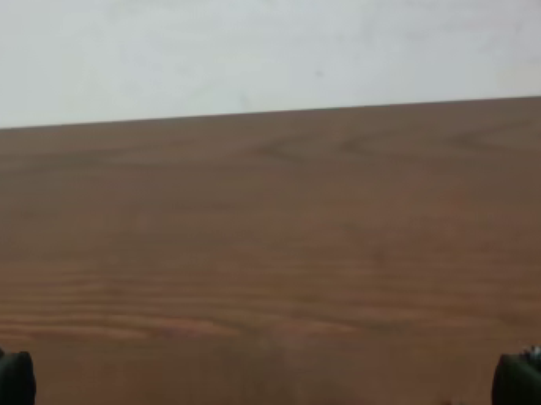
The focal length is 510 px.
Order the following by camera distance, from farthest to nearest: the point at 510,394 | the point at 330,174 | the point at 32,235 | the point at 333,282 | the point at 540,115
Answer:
1. the point at 540,115
2. the point at 330,174
3. the point at 32,235
4. the point at 333,282
5. the point at 510,394

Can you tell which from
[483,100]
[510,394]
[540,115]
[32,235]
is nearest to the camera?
[510,394]

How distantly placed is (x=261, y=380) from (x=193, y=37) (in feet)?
1.342

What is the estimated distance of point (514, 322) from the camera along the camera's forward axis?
1.037ft

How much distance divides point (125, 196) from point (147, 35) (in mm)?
206

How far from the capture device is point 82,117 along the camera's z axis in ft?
2.054

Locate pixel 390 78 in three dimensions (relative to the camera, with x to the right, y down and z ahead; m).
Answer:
(0.138, -0.144, 0.589)

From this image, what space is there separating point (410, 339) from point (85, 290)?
227 mm

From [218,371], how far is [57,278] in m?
0.159

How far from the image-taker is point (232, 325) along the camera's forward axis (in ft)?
1.089

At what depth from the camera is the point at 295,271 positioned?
371 millimetres

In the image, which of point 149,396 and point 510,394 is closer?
point 510,394

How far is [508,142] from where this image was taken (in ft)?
1.670

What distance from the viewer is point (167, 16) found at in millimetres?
561

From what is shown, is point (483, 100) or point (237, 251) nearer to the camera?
point (237, 251)

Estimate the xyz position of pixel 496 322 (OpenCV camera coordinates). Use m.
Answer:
(0.139, 0.074, 0.317)

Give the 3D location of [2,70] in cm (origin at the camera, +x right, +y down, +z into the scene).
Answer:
(-31.7, -15.7, 59.8)

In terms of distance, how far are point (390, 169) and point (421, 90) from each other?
164 mm

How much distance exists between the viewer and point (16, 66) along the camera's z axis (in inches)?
23.48

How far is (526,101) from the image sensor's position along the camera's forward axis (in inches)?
23.03

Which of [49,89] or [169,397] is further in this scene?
[49,89]

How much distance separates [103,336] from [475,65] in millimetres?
486

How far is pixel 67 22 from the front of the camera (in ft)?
1.863
